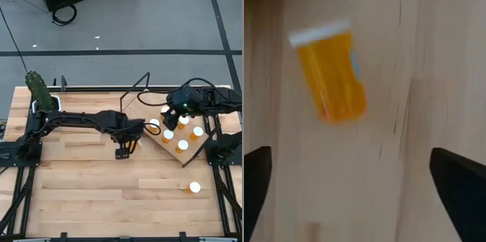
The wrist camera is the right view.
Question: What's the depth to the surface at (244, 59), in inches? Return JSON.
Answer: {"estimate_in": 7.8}

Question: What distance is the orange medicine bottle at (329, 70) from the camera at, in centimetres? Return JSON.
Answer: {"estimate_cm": 19.2}

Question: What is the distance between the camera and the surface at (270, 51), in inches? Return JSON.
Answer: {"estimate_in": 7.8}

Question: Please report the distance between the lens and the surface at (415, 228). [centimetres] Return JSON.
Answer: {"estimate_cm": 23.1}

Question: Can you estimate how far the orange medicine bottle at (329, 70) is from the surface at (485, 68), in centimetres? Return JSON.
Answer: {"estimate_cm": 12.9}

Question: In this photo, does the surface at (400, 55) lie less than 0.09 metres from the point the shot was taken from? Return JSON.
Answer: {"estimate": false}

